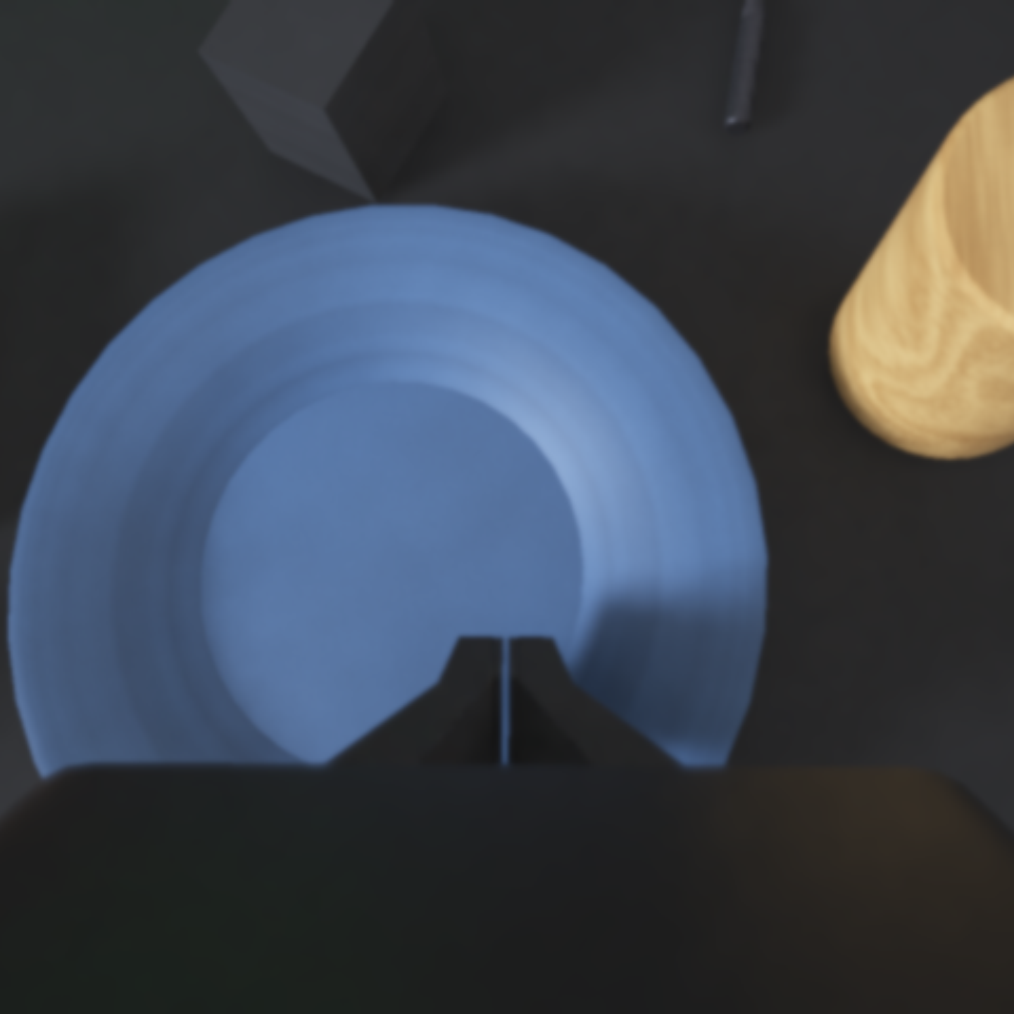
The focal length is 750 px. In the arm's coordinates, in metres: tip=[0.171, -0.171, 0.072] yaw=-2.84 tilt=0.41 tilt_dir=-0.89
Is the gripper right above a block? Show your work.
Block: at (330, 83)
Going straight down, the gripper lands at: (512, 684)
Offset right in the picture ≈ -0.031 m
Offset up in the picture ≈ 0.111 m
Picture right, in the arm's axes = (cos(yaw), sin(yaw)) = (cos(-2.84), sin(-2.84)) = (-0.955, -0.297)
Picture up, in the arm's axes = (-sin(yaw), cos(yaw)) = (0.297, -0.955)
Move = offset right × picture right + offset up × picture up = -0.031 × (-0.955, -0.297) + 0.111 × (0.297, -0.955) = (0.063, -0.097) m
New position = tip + move = (0.171, -0.171) + (0.063, -0.097) = (0.234, -0.268) m
Length of the move = √(0.063² + (-0.097)²) = 0.116 m
Lined up (within 0.02 m)? 0.116 ≥ 0.02, so no
